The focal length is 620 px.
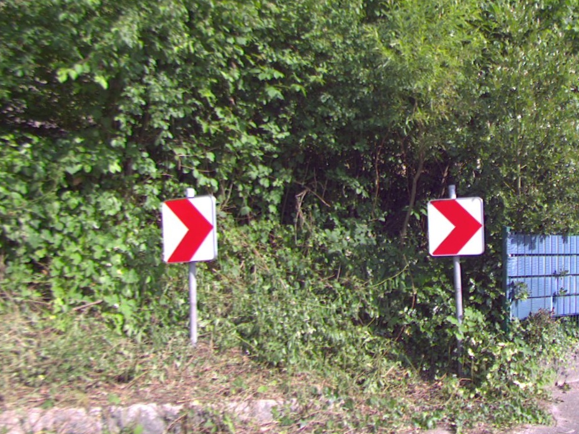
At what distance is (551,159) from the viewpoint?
5.63m

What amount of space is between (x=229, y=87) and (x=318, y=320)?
87.1 inches

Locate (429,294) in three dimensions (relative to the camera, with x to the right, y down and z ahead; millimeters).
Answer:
(1376, 725, 5890)

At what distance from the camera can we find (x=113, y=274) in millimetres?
5377

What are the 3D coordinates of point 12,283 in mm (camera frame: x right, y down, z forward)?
(-2065, 492, 4962)

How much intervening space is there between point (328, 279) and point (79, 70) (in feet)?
11.0

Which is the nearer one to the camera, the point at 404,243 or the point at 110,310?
the point at 110,310

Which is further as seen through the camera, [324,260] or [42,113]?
[324,260]

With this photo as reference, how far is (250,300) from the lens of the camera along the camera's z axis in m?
5.43

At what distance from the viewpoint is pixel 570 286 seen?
585cm

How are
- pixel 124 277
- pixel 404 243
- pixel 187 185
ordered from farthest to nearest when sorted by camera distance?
pixel 404 243, pixel 187 185, pixel 124 277

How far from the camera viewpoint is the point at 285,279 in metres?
6.19

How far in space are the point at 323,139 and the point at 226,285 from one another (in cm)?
175

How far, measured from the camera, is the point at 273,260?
628 centimetres

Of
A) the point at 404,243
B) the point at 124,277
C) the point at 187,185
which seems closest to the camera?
the point at 124,277

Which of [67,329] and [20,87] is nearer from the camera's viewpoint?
[67,329]

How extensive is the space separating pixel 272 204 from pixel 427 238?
2005mm

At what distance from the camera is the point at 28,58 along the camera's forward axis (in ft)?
17.1

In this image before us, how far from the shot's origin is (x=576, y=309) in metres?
5.93

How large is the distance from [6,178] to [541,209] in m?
4.54

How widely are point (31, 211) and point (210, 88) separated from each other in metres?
1.77

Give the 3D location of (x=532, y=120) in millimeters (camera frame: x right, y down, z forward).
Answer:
(2204, -849, 5388)

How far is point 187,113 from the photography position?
251 inches
